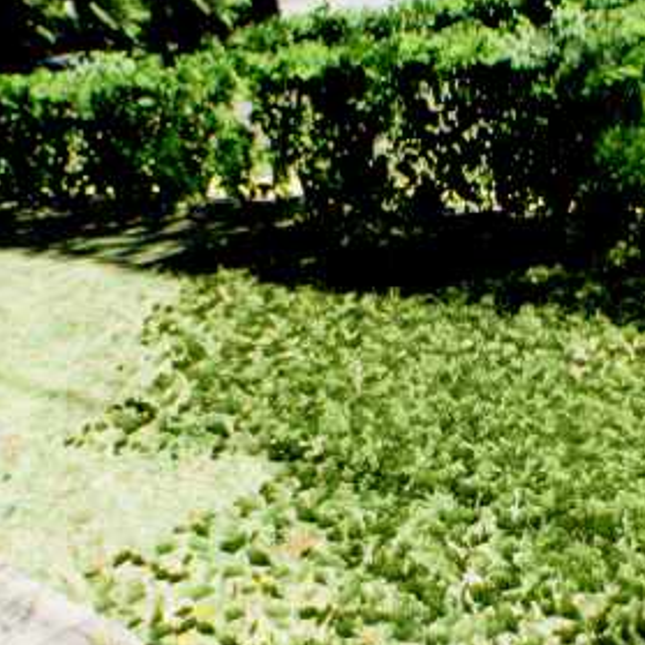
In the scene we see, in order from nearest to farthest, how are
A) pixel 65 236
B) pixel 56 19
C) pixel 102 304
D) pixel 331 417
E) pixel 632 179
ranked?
pixel 331 417
pixel 632 179
pixel 102 304
pixel 65 236
pixel 56 19

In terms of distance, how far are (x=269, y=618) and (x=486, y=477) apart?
135cm

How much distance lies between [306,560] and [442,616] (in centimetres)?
81

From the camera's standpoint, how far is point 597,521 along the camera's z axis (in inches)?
120

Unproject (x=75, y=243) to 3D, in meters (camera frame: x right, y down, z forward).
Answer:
(-2.99, -0.84, 10.62)

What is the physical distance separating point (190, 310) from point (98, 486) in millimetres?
2743

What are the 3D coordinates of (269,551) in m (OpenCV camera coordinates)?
(-0.25, 1.11, 3.53)

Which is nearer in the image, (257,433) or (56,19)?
(257,433)

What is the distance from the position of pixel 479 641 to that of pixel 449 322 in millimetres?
3272

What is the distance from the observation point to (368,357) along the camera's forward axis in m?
5.27

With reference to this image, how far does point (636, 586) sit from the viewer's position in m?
2.61

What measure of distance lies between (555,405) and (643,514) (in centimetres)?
114

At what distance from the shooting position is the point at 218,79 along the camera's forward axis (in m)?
8.80

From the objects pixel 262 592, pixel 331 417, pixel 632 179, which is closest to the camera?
pixel 262 592

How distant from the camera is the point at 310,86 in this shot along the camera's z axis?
321 inches

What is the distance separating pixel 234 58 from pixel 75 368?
379cm

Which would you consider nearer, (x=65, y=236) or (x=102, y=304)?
(x=102, y=304)

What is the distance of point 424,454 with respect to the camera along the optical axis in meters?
3.97

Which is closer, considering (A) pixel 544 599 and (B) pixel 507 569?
(A) pixel 544 599

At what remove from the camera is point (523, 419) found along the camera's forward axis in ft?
13.3

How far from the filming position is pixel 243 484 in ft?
13.7

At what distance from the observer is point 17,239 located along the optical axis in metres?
11.5

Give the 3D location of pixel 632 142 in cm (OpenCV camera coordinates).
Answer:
(251, -143, 598)
